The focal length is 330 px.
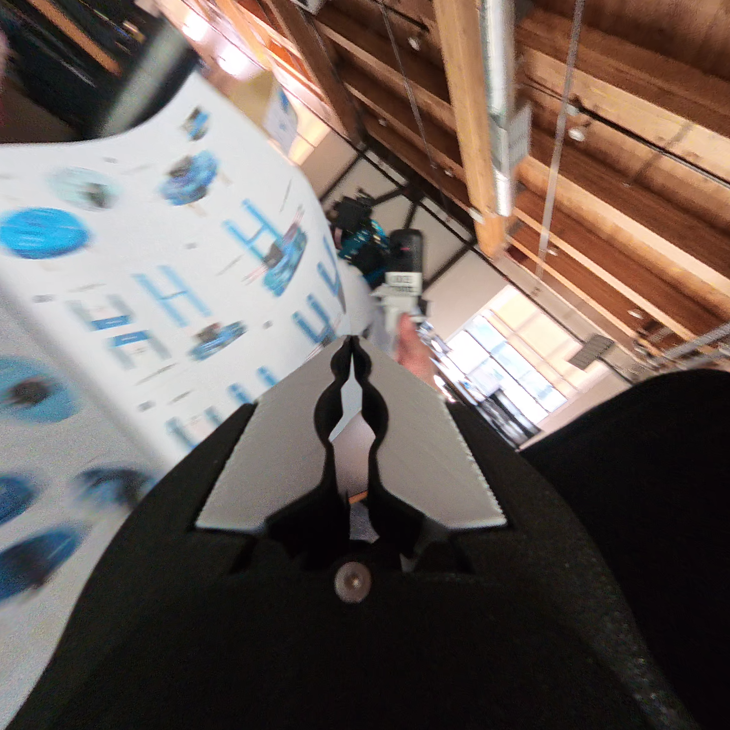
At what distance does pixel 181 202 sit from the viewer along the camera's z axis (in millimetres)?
283

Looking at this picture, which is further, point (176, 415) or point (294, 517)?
point (176, 415)

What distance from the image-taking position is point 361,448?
0.395 meters

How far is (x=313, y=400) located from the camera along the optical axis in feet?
0.311

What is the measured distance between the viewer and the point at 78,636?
47 millimetres

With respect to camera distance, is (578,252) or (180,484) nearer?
(180,484)

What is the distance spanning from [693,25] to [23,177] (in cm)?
380.1

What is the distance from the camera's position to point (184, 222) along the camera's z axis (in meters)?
0.277

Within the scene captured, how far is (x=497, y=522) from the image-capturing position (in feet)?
0.212

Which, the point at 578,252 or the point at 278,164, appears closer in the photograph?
the point at 278,164

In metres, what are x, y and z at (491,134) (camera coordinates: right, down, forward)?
(1.340, -2.449, 3.572)

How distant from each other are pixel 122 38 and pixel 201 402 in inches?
60.57

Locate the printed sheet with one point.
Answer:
[135,275]

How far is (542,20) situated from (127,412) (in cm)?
436.7

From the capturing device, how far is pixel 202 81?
1.119 ft

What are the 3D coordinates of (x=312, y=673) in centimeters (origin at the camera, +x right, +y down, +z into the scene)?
(-0.7, 4.0, 4.2)

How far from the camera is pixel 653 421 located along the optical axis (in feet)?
0.917

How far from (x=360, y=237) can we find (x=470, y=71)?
3975 millimetres
